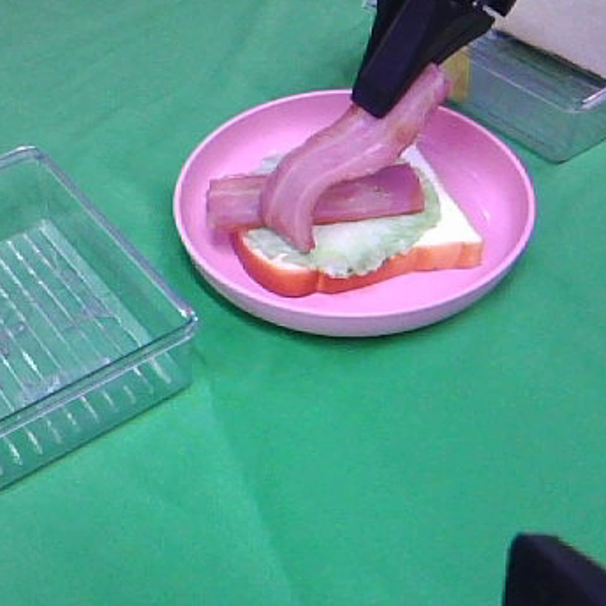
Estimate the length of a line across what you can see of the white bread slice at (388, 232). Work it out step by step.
Real size: about 12.4 cm
Edge pixels: (271, 290), (455, 200)
Size in pixels = sqrt((455 - 271)^2 + (290 - 200)^2) = 205 px
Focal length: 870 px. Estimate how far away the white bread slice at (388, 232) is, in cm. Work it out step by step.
Distance from the camera = focal length * real size / size in pixels = 870 * 12.4 / 205 = 52.6 cm
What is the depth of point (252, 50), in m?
0.687
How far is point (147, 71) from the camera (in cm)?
67.4
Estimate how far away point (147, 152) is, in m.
0.605
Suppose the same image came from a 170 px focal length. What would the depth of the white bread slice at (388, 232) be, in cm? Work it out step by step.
Distance from the camera = focal length * real size / size in pixels = 170 * 12.4 / 205 = 10.3 cm
